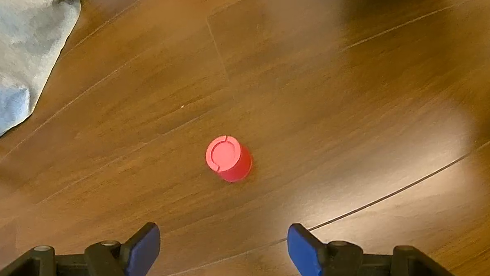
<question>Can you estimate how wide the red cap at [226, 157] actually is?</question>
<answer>roughly 1.6 inches</answer>
